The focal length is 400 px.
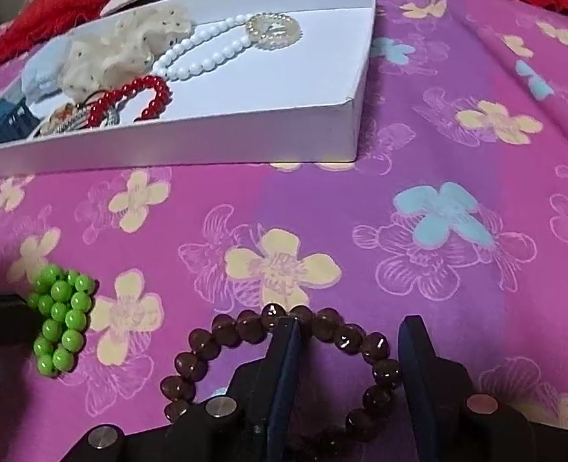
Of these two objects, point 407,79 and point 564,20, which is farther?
point 564,20

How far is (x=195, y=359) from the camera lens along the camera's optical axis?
0.131 metres

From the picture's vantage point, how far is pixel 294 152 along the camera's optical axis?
0.183 meters

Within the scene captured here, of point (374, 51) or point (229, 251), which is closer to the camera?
point (229, 251)

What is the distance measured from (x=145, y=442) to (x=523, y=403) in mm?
105

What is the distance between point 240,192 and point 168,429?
0.410 feet

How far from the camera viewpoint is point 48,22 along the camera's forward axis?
0.505 meters

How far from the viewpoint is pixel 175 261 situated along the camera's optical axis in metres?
0.166

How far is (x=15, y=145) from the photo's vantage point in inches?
8.48

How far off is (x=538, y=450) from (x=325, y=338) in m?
0.078

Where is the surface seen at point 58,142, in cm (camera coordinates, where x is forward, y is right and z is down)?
(20.5, -13.5, -5.1)

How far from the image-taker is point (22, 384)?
143mm

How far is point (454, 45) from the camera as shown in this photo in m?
0.234

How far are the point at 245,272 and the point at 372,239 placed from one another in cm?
5.1

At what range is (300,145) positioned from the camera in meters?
0.178

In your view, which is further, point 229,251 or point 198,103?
point 198,103

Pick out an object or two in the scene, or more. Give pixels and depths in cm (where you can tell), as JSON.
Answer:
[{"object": "dark purple bead bracelet", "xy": [250, 327]}, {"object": "green bracelet", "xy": [62, 321]}, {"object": "tray", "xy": [274, 132], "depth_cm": 17.4}]

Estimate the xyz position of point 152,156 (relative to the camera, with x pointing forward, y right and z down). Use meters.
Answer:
(0.203, -0.071, -0.039)
